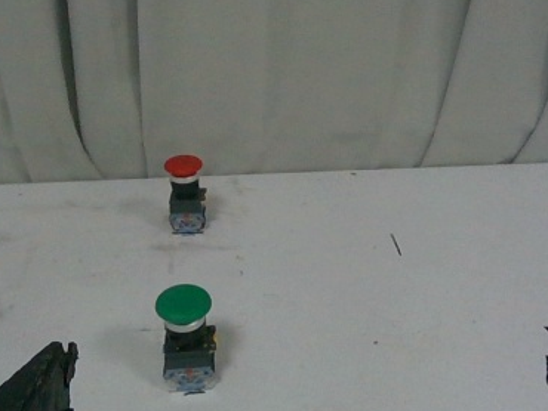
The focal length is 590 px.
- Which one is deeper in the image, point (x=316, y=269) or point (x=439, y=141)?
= point (x=439, y=141)
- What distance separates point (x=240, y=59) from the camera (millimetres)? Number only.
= 619
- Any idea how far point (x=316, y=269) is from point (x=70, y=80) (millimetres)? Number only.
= 329
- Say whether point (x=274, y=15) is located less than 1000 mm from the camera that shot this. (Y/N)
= Y
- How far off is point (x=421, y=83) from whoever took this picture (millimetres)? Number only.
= 659
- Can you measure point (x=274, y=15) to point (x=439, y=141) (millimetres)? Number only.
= 250
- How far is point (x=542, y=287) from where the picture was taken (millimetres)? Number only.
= 536
